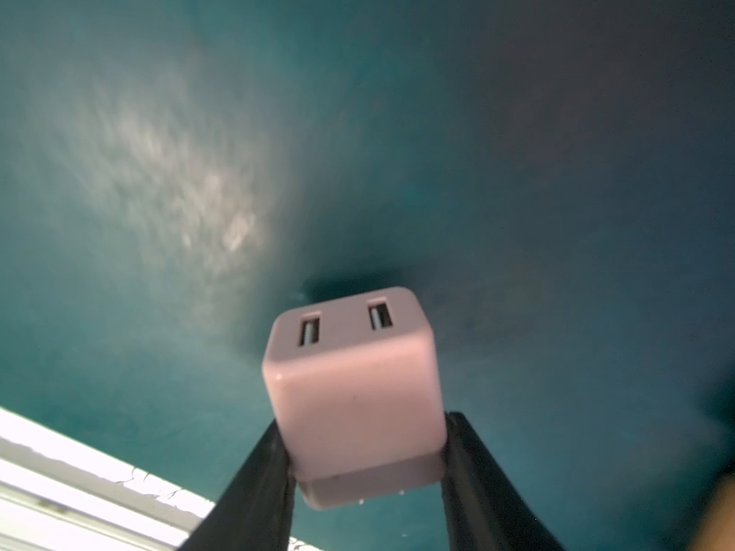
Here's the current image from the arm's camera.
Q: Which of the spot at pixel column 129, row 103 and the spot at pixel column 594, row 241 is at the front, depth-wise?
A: The spot at pixel column 129, row 103.
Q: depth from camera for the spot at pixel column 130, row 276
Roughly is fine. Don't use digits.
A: Nine centimetres.
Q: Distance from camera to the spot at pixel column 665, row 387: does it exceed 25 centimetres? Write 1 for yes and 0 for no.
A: 0
